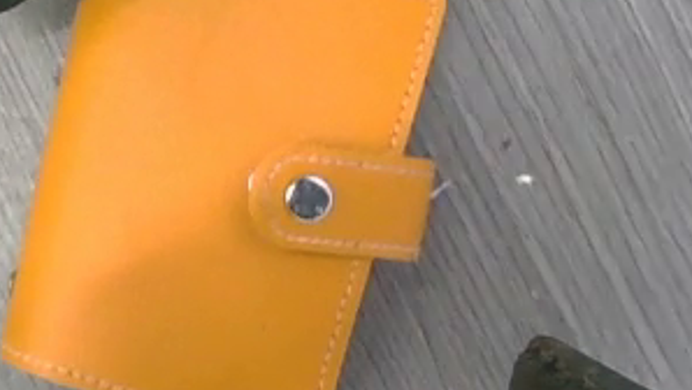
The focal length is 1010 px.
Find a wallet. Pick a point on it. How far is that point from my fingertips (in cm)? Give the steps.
Where the fingertips would meet: at (211, 359), depth ≈ 14.9 cm
Wallet: at (233, 189), depth ≈ 20.9 cm
Forward = object depth − fingertip depth = 20.9 − 14.9 = 6.0 cm
Right of the fingertips ≈ 0.3 cm
Down from the fingertips ≈ -2.8 cm
Total distance = √(forward² + right² + down²) = √(6.0² + 0.3² + (-2.8)²) = 6.6 cm
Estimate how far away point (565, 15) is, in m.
0.23
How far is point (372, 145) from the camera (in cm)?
21.0
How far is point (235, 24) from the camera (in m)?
0.21
